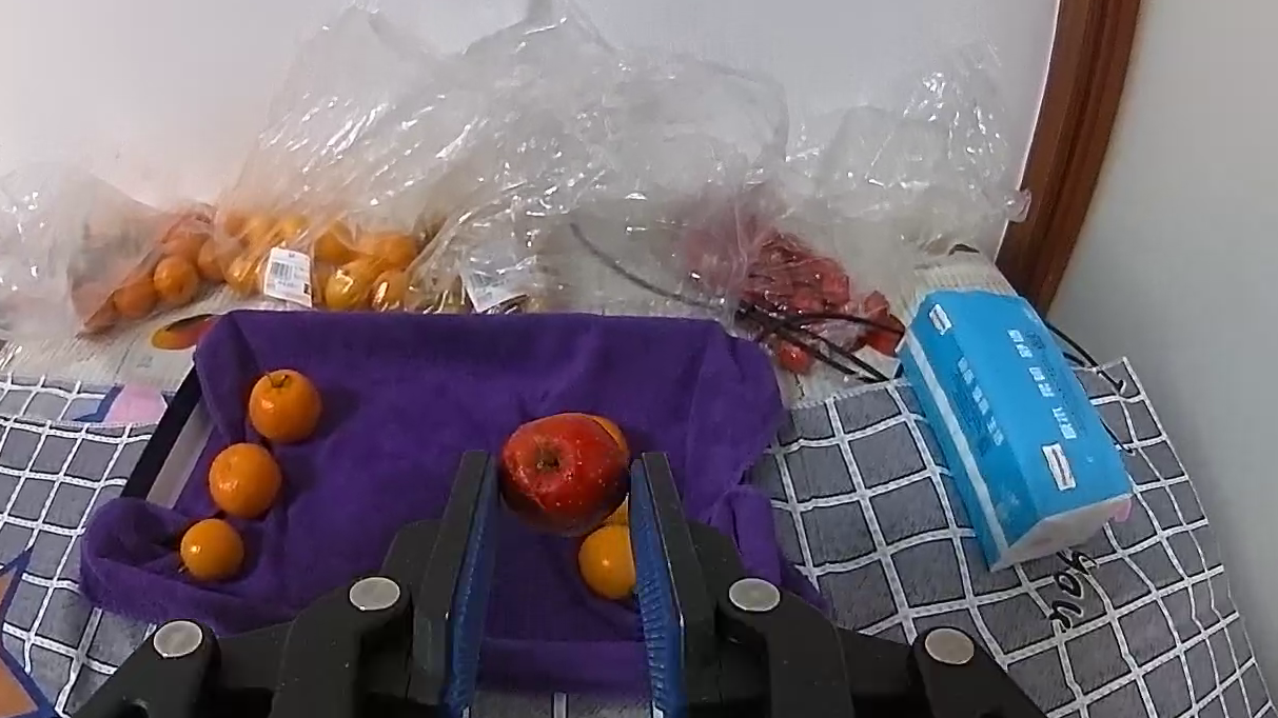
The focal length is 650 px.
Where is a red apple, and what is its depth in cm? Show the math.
Pixel: (561, 466)
Endpoints: (564, 414), (564, 534)
Apparent span = 534 − 414 = 120 px
Real span ≈ 2.3 cm
Distance = focal length × real span / apparent span = 650 × 2.3 / 120 = 12.5 cm
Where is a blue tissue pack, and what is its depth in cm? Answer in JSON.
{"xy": [1040, 476], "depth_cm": 24.1}
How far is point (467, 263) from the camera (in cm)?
42.0
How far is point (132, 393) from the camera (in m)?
0.388
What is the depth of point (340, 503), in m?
0.322
